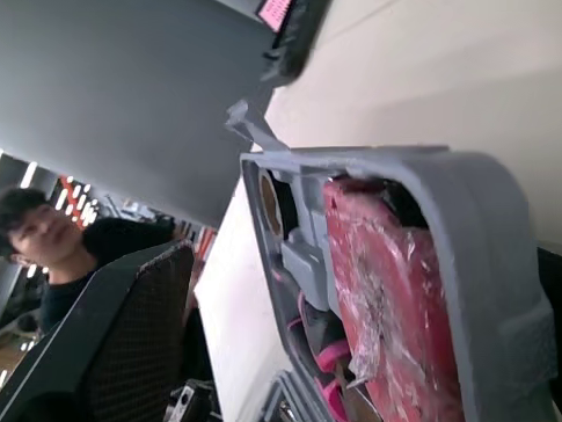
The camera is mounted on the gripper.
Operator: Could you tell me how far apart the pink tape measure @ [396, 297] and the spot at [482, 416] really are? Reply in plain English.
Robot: Close to 21 millimeters.
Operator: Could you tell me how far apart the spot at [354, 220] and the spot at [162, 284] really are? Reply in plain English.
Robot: Close to 37 millimeters.
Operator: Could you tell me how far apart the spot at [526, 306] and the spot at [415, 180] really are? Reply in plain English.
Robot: Close to 23 millimeters.
